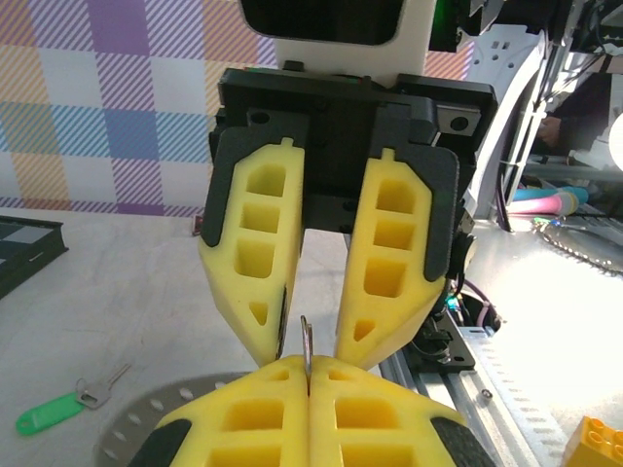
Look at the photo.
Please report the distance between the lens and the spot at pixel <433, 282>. 10.1cm
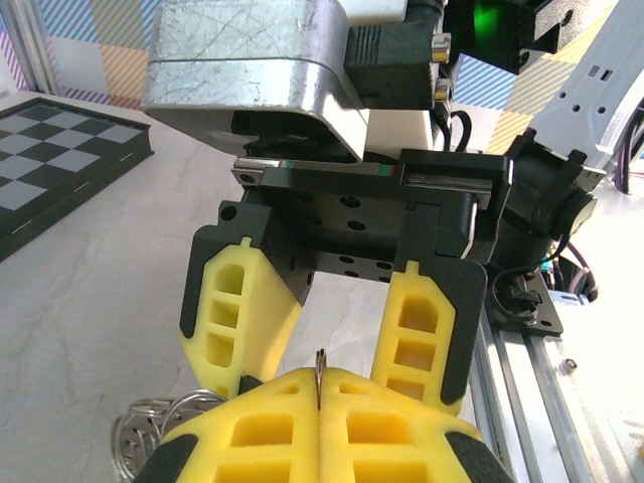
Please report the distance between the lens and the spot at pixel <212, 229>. 13.4cm
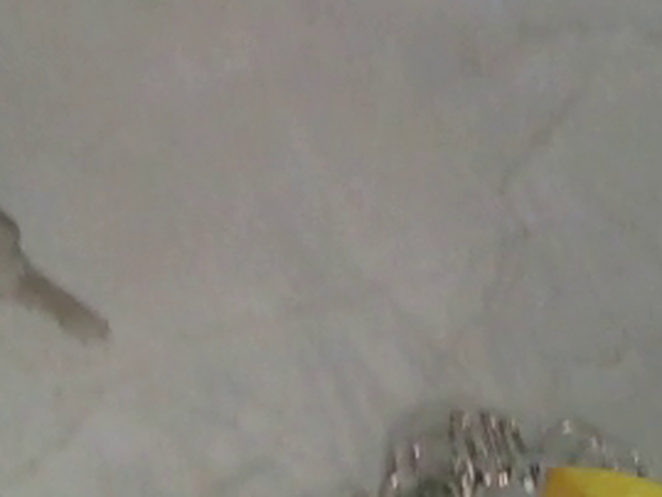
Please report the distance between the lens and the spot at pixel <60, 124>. 26.3cm
